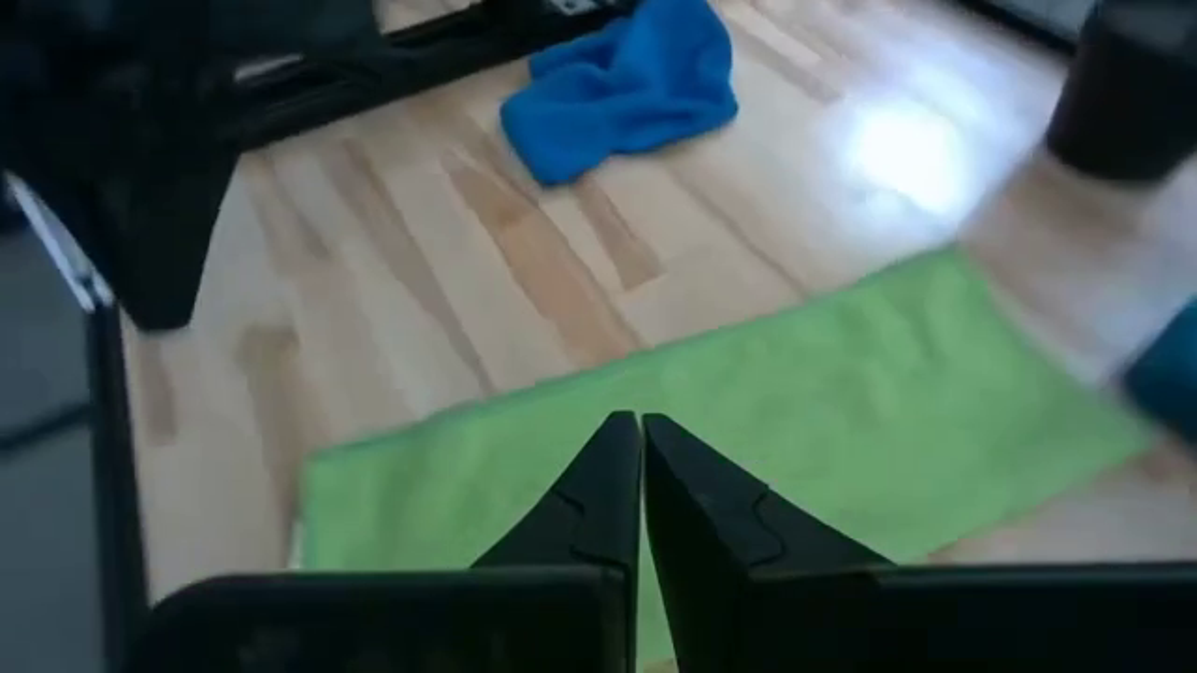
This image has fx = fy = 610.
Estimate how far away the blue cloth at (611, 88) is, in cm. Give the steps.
Real size: about 19.4 cm
Opposite edges: (503, 128), (730, 45)
Size in pixels = sqrt((730 - 503)^2 + (128 - 45)^2) = 242 px
Depth = focal length * real size / size in pixels = 610 * 19.4 / 242 = 48.9 cm
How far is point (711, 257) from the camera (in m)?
0.40
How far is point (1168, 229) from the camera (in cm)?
39.2
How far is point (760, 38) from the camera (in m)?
0.55
